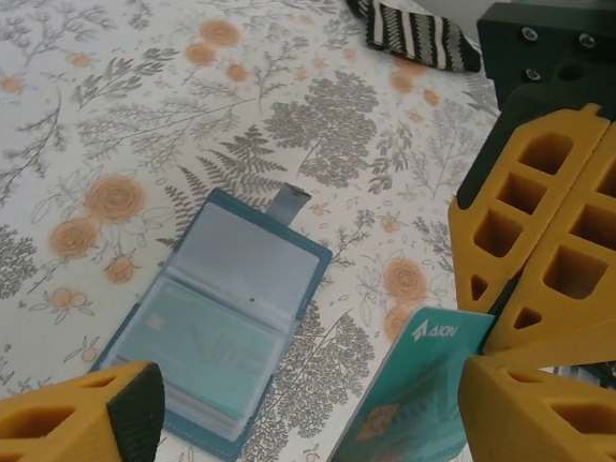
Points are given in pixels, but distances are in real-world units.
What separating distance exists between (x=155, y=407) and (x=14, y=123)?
0.314 m

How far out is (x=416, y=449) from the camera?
0.113m

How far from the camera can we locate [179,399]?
25.5cm

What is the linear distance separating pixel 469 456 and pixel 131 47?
1.433 feet

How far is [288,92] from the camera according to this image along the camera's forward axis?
0.412 meters

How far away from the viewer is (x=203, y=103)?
0.374 metres

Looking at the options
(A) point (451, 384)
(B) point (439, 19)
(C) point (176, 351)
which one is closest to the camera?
(A) point (451, 384)

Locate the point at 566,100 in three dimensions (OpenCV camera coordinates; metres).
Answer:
(0.066, -0.034, 0.108)

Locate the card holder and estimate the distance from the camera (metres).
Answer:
[220,319], 0.283 metres

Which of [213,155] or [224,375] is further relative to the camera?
[213,155]

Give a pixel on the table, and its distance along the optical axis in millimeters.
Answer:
(70, 73), 346 millimeters

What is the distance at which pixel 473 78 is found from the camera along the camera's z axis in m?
0.520

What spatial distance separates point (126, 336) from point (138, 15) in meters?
0.311

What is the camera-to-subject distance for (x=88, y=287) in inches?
10.89

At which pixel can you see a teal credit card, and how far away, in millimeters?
(413, 405), 98 millimeters

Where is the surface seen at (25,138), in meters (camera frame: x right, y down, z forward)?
(-0.212, -0.069, 0.309)

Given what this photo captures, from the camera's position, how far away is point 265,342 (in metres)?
0.287

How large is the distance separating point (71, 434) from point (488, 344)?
91 mm

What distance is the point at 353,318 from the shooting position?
32.5 cm
